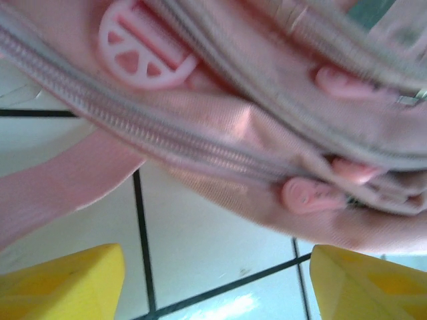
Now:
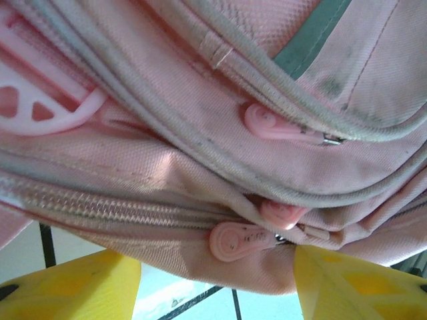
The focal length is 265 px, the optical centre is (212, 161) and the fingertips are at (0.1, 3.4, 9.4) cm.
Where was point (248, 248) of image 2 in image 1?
[318, 205]
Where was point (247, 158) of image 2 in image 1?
[319, 111]
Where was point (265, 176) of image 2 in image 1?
[337, 128]
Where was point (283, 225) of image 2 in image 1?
[355, 178]
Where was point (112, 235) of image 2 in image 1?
[200, 172]
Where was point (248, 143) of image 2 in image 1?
[320, 100]
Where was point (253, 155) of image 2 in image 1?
[325, 110]
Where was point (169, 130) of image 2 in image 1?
[250, 83]
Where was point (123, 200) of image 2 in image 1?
[210, 143]
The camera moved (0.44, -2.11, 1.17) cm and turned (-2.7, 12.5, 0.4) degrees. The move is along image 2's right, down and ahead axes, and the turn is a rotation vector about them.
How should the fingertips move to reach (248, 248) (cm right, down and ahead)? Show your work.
Match in image 1: (318, 205)
Lens distortion: small
Corrected for the turn = (318, 205) rotated by (2.7, -12.5, -0.4) degrees = (255, 190)
Parallax in y = 190 - 248 = -58 px
Pixels from centre = 190 - 161 = 29 px
Depth = (focal length * move down - pixels from centre * move ahead) / parallax = (265 * (-2.11) - 29 * 1.17) / (-58) = (-559.15 - 33.93) / (-58) = -593.08 / (-58) = 10.2 cm
Right of the camera = (x - centre x) * depth / focal length = (248 - 212) * 10.2 / 265 = 1.4 cm
Down from the camera = (y - centre y) * depth / focal length = (248 - 161) * 10.2 / 265 = 3.3 cm
Offset = (right, down, depth) - fingertips = (1.4, 3.3, 10.2) - (0.1, 3.4, 9.4) = (1.3, -0.1, 0.8) cm
Would the fingertips close on that exact spot? maybe
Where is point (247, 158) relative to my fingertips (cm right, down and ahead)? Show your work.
Match in image 1: (319, 111)
Lens distortion: small
Corrected for the turn = (319, 111) rotated by (2.7, -12.5, -0.4) degrees = (257, 101)
Parallax in y = 101 - 158 = -57 px
Pixels from centre = 101 - 161 = -60 px
Depth = (focal length * move down - pixels from centre * move ahead) / parallax = (265 * (-2.11) - (-60) * 1.17) / (-57) = (-559.15 - (-70.2)) / (-57) = -488.95 / (-57) = 8.6 cm
Right of the camera = (x - centre x) * depth / focal length = (247 - 212) * 8.6 / 265 = 1.1 cm
Down from the camera = (y - centre y) * depth / focal length = (158 - 161) * 8.6 / 265 = -0.1 cm
Offset = (right, down, depth) - fingertips = (1.1, -0.1, 8.6) - (0.1, 3.4, 9.4) = (1.0, -3.5, -0.8) cm
Would the fingertips close on that exact spot? no
